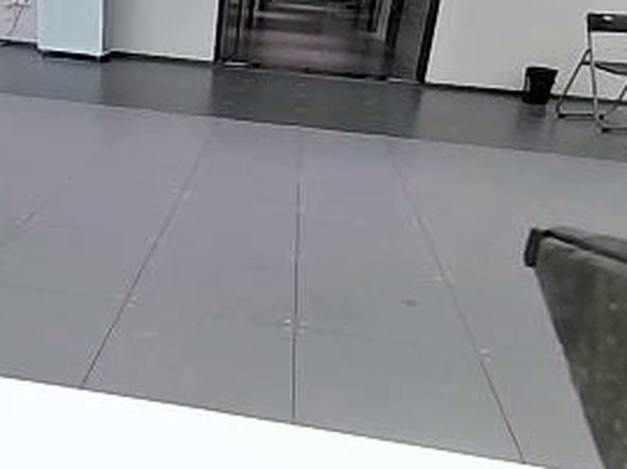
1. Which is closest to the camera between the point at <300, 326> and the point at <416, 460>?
The point at <416, 460>
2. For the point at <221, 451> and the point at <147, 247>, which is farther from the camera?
The point at <147, 247>
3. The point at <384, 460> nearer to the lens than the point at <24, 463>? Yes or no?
No
